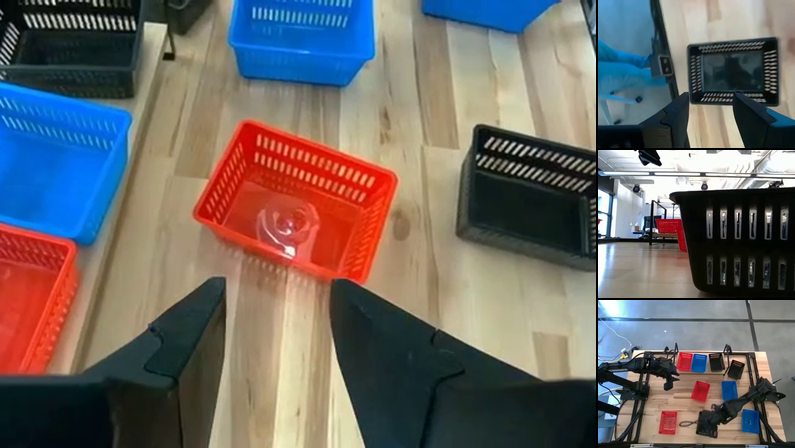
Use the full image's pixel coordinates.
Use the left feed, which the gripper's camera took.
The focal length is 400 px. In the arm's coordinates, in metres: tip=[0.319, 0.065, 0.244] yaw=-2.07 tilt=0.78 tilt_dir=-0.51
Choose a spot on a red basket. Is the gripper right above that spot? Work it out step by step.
Red basket: pixel (297, 218)
Going straight down, the gripper lands at: (259, 377)
Offset right in the image ≈ 0.039 m
Offset up in the image ≈ 0.148 m
Image right, in the arm's axes = (cos(yaw), sin(yaw)) = (cos(-2.07), sin(-2.07)) = (-0.479, -0.878)
Image up, in the arm's axes = (-sin(yaw), cos(yaw)) = (0.878, -0.479)
Move = offset right × image right + offset up × image up = 0.039 × (-0.479, -0.878) + 0.148 × (0.878, -0.479) = (0.111, -0.105) m
Target = tip + move = (0.319, 0.065) + (0.111, -0.105) = (0.430, -0.040) m
Length of the move = √(0.111² + (-0.105)²) = 0.153 m
Lined up (within 0.02 m)? 0.153 ≥ 0.02, so no
